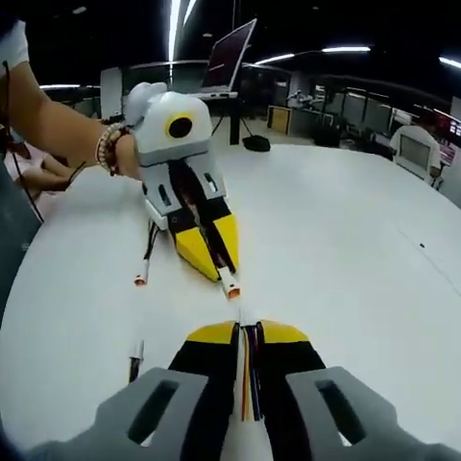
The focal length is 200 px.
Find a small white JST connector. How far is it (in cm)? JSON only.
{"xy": [230, 287], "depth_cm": 16.3}
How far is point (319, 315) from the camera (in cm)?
15.2
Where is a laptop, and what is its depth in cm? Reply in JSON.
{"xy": [211, 86], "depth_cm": 52.4}
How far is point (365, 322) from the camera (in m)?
0.144
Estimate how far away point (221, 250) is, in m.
0.178
